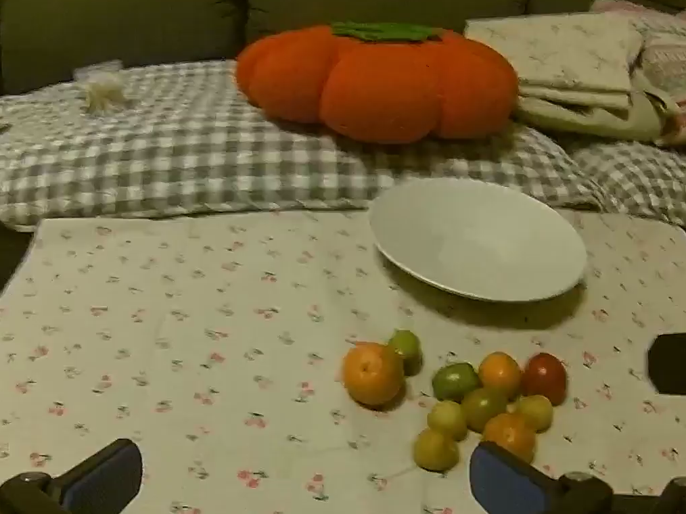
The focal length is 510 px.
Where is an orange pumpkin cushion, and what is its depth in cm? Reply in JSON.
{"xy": [378, 84], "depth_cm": 48.5}
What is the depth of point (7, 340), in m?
0.394
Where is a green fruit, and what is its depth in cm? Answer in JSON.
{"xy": [453, 380], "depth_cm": 33.9}
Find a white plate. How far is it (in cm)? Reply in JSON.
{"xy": [479, 239], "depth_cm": 49.3}
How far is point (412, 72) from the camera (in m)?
0.493
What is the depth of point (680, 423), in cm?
31.3
